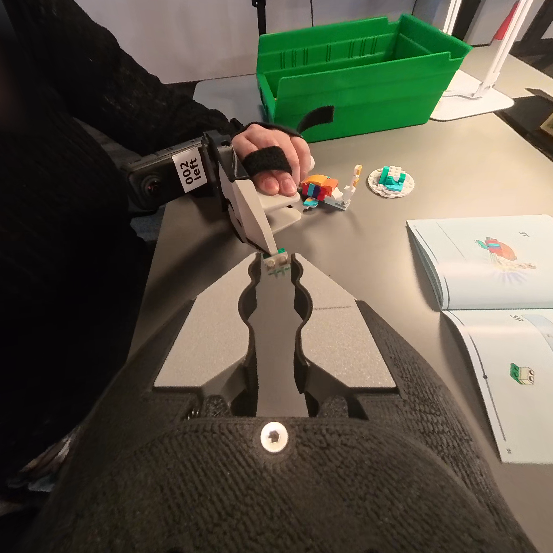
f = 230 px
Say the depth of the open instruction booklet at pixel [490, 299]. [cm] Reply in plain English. Measured from the camera, the open instruction booklet at pixel [490, 299] is 22.8 cm away.
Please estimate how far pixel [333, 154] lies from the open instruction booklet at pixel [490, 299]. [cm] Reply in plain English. Straight-line distance, pixel [333, 154] to the open instruction booklet at pixel [490, 299]: 30.4 cm.
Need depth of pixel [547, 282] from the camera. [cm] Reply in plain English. The camera sees pixel [547, 282] at a depth of 22.9 cm.
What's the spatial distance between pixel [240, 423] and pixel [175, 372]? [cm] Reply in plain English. The estimated distance from pixel [175, 372] to pixel [240, 423] is 2.7 cm.
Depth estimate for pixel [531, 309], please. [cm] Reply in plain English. The distance from the camera to pixel [531, 309] is 22.8 cm.
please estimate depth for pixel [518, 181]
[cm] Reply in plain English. From the lens, pixel [518, 181] is about 32.8 cm away.
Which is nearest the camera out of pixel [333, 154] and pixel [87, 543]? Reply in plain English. The nearer to the camera, of pixel [333, 154] and pixel [87, 543], is pixel [87, 543].
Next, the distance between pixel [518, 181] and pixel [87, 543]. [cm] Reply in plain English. A straight line from pixel [518, 181] to pixel [87, 543] would be 50.4 cm long.
